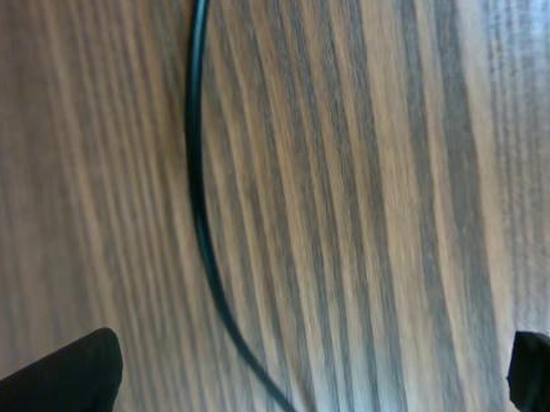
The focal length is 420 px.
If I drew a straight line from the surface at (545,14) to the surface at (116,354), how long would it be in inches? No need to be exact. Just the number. 6
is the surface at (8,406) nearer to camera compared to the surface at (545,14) yes
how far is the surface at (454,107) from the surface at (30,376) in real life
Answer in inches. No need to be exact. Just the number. 5
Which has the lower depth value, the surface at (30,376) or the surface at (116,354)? surface at (30,376)
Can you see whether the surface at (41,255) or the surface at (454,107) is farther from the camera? surface at (41,255)
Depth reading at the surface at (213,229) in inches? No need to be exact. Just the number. 6
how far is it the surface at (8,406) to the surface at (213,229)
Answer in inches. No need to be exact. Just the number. 4
